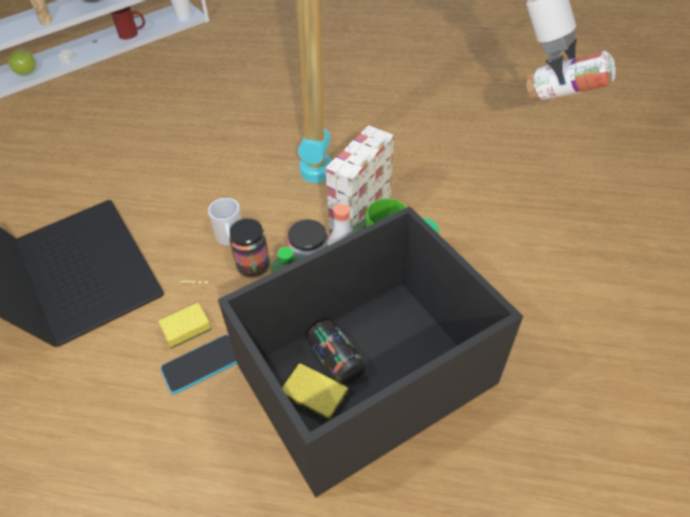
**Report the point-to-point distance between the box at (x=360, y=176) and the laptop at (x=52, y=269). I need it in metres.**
roughly 0.729m

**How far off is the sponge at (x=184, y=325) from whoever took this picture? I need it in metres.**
Roughly 1.186m from the viewpoint.

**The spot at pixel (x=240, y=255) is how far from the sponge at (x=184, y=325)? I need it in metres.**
About 0.186m, straight-line.

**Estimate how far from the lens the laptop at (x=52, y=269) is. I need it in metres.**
Close to 1.312m.

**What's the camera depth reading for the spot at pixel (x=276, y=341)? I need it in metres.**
The spot at pixel (x=276, y=341) sits about 1.157m away.

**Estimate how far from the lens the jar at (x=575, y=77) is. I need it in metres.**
I'd say 1.128m.

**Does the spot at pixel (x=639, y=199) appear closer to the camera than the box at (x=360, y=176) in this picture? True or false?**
False

